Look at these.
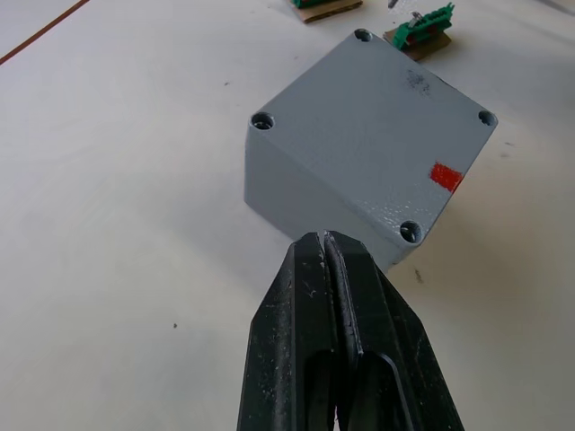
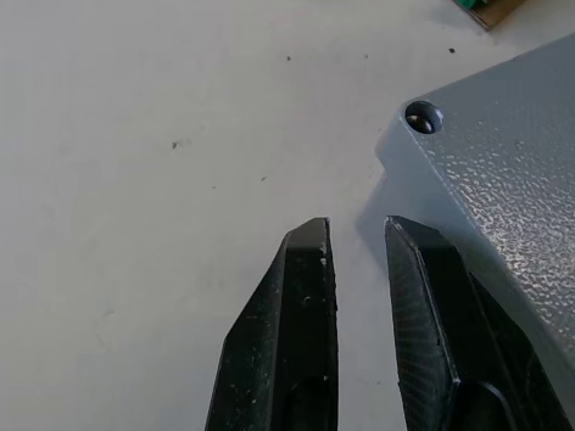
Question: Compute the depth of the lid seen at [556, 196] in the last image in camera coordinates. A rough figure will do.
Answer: 87 millimeters

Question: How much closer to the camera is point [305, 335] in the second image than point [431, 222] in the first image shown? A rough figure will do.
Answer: 54 millimeters

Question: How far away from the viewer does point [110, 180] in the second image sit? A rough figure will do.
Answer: 130 millimeters

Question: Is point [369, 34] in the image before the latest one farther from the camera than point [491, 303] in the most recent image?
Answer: yep

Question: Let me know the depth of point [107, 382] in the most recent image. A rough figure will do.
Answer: 113 millimeters

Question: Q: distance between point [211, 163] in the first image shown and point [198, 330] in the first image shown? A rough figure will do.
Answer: 79 millimeters

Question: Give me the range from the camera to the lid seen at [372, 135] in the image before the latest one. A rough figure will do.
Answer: 130 millimeters

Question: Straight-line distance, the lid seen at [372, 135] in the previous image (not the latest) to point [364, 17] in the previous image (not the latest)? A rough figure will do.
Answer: 156 millimeters

